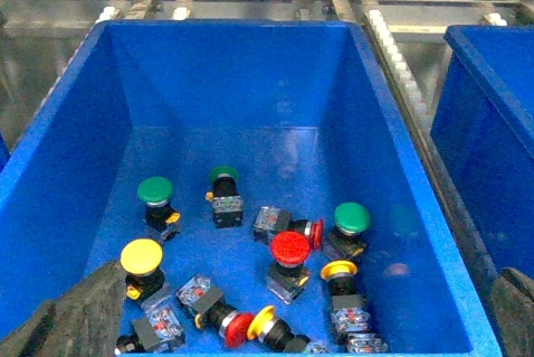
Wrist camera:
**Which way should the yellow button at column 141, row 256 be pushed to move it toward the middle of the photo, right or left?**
right

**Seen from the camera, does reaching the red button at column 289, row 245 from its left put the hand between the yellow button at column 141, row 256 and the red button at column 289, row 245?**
yes

